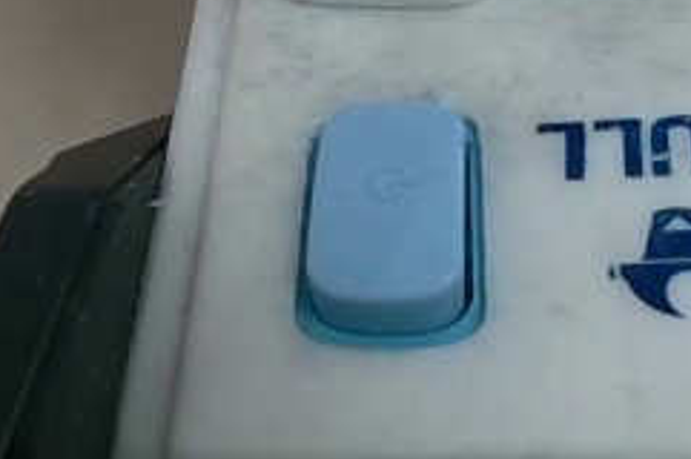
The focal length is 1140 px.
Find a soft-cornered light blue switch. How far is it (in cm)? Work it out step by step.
Position in the image: (394, 222)
Opposite edges: (305, 222), (480, 222)
Span in pixels = 480 − 305 = 175 px
Actual span ≈ 1.2 cm
Distance = focal length × actual span / span in pixels = 1140 × 1.2 / 175 = 7.8 cm
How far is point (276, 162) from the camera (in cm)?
8.7
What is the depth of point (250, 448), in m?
0.071
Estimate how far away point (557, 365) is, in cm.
7.4
